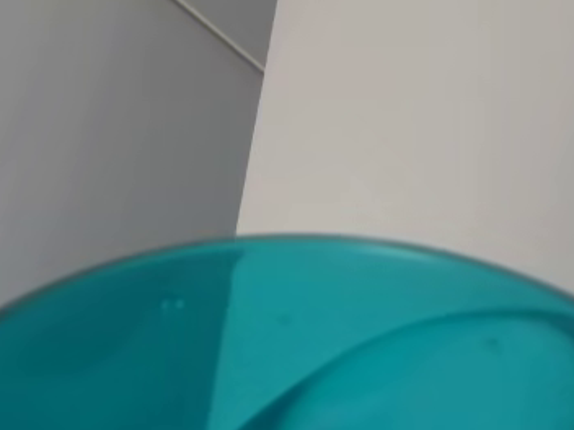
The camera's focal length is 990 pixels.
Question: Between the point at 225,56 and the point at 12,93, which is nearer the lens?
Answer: point at 12,93

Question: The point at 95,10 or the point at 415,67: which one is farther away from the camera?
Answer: point at 95,10

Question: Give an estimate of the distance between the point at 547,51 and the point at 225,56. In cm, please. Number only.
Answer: 22.9

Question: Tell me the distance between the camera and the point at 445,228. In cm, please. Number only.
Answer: 34.8

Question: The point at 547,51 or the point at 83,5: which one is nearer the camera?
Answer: point at 547,51

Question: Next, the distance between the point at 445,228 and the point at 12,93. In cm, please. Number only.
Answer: 21.8

